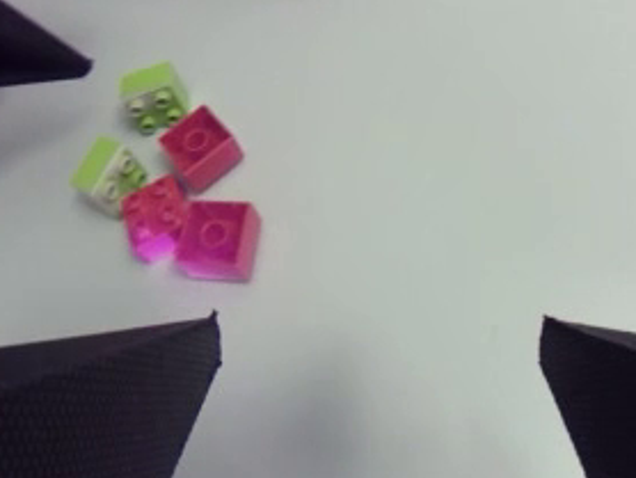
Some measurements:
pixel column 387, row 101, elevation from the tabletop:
0 centimeters.
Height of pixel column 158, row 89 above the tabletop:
3 centimeters.
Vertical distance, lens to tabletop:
22 centimeters.
